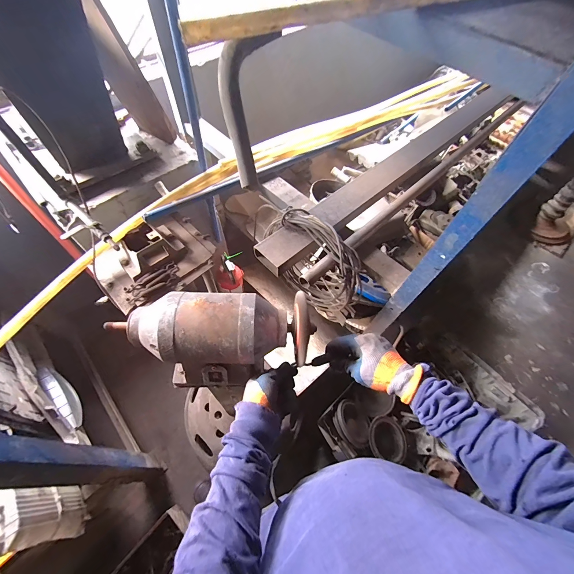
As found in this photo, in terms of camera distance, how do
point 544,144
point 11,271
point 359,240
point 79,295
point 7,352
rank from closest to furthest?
point 544,144 < point 359,240 < point 7,352 < point 11,271 < point 79,295

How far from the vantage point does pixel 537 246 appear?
7.050 feet

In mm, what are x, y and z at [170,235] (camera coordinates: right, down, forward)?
(-378, -169, 904)

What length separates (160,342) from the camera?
438 millimetres

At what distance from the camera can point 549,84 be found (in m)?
0.410

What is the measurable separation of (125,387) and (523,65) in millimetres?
1762

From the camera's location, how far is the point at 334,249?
0.764 meters

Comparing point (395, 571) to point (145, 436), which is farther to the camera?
point (145, 436)

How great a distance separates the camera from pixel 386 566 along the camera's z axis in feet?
0.816

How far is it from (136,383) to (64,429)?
51.2 centimetres

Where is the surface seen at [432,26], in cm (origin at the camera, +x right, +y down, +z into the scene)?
(24.7, -44.1, 47.0)

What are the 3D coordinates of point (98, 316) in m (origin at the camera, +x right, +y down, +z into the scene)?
(-1.133, 0.175, 1.664)

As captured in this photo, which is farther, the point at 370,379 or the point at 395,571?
the point at 370,379

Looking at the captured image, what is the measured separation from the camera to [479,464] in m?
0.382

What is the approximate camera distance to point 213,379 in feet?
1.781

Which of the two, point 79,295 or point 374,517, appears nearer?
point 374,517

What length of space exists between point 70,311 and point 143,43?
1.338m

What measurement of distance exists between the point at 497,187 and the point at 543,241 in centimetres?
238.8

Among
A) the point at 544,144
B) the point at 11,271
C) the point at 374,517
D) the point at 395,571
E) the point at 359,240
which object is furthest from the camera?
the point at 11,271

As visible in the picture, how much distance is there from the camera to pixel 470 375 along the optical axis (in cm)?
149.5

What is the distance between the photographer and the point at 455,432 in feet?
1.334

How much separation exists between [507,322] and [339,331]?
1155 mm

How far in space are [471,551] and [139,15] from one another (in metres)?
1.439
